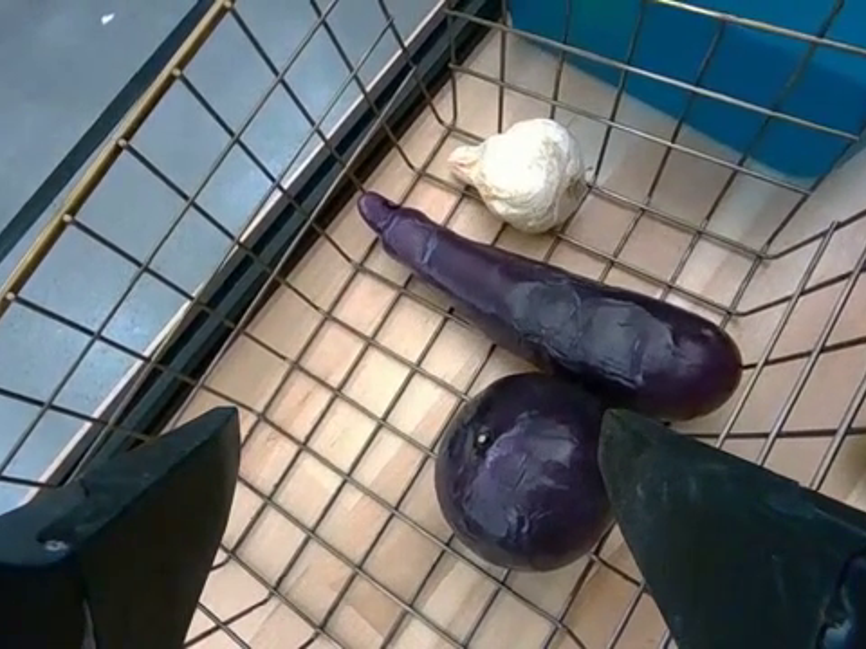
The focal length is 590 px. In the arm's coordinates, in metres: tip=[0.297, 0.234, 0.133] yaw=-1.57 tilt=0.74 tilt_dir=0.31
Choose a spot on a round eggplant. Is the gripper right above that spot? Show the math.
Round eggplant: pixel (522, 471)
Spot straight below the gripper: (479, 478)
Gap right in the image: about 0.014 m
Gap up in the image: about 0.001 m
Image right, in the arm's axes = (cos(yaw), sin(yaw)) = (cos(-1.57), sin(-1.57)) = (0.001, -1.000)
Image up, in the arm's axes = (-sin(yaw), cos(yaw)) = (1.000, 0.001)
Move = gap right * image right + gap up * image up = 0.014 * (0.001, -1.000) + 0.001 * (1.000, 0.001) = (0.001, -0.014) m
Goal = tip + move = (0.297, 0.234) + (0.001, -0.014) = (0.298, 0.220) m
Length of the move = sqrt(0.001^2 + (-0.014)^2) = 0.014 m
Lined up (within 0.02 m)? 0.014 < 0.02, so yes
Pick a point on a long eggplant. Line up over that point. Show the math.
Long eggplant: pixel (567, 314)
Spot straight below the gripper: (479, 478)
Gap right in the image: about 0.034 m
Gap up in the image: about 0.058 m
Image right, in the arm's axes = (cos(yaw), sin(yaw)) = (cos(-1.57), sin(-1.57)) = (0.001, -1.000)
Image up, in the arm's axes = (-sin(yaw), cos(yaw)) = (1.000, 0.001)
Move = gap right * image right + gap up * image up = 0.034 * (0.001, -1.000) + 0.058 * (1.000, 0.001) = (0.058, -0.034) m
Goal = tip + move = (0.297, 0.234) + (0.058, -0.034) = (0.355, 0.200) m
Length of the move = sqrt(0.058^2 + (-0.034)^2) = 0.067 m
Lined up before moving (within 0.02 m)? 0.067 >= 0.02, so no
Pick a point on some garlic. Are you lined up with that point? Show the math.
Garlic: pixel (529, 172)
Spot straight below the gripper: (479, 478)
Gap right in the image: about 0.026 m
Gap up in the image: about 0.120 m
Image right, in the arm's axes = (cos(yaw), sin(yaw)) = (cos(-1.57), sin(-1.57)) = (0.001, -1.000)
Image up, in the arm's axes = (-sin(yaw), cos(yaw)) = (1.000, 0.001)
Move = gap right * image right + gap up * image up = 0.026 * (0.001, -1.000) + 0.120 * (1.000, 0.001) = (0.120, -0.026) m
Goal = tip + move = (0.297, 0.234) + (0.120, -0.026) = (0.417, 0.208) m
Length of the move = sqrt(0.120^2 + (-0.026)^2) = 0.123 m
Lined up (within 0.02 m)? 0.123 >= 0.02, so no
